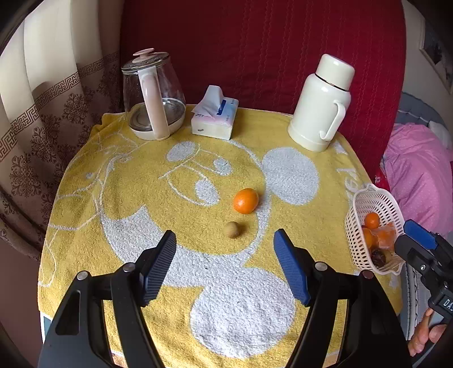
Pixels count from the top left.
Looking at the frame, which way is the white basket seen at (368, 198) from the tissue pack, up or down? down
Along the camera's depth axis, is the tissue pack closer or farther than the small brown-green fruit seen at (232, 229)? farther
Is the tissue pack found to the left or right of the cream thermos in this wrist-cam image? left
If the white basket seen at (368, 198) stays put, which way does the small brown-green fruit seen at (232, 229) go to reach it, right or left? right
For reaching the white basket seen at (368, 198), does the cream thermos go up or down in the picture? down
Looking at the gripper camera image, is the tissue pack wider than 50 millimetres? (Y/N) Y
